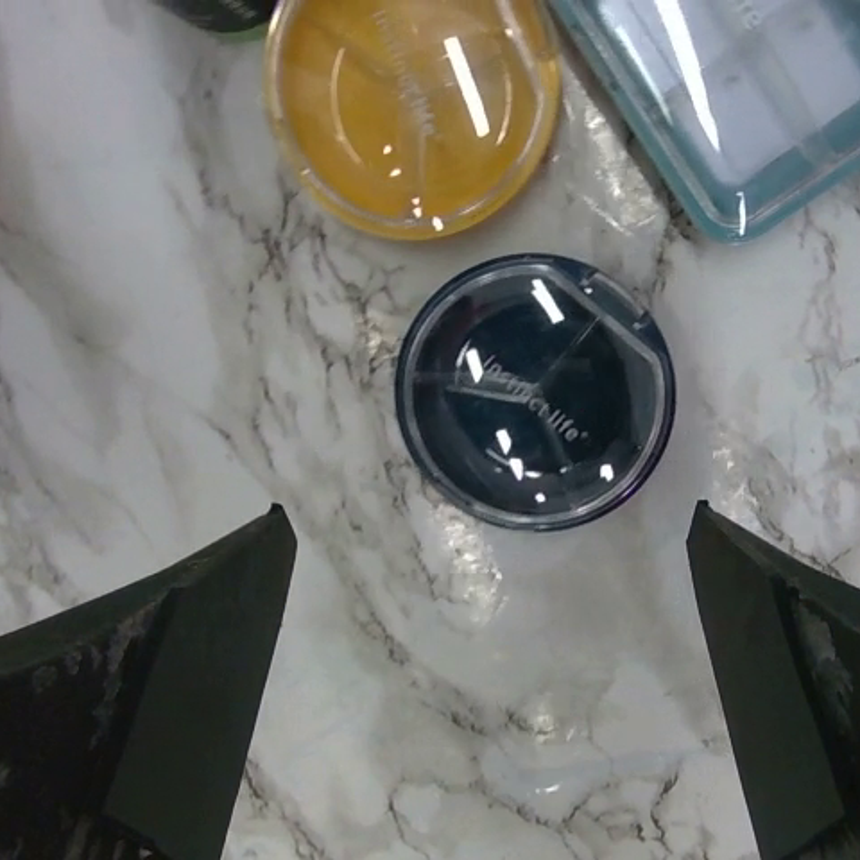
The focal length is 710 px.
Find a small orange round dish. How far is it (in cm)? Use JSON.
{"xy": [411, 106], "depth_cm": 17.9}
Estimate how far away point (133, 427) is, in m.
0.222
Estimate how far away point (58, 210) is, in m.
0.208
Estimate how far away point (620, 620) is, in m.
0.218
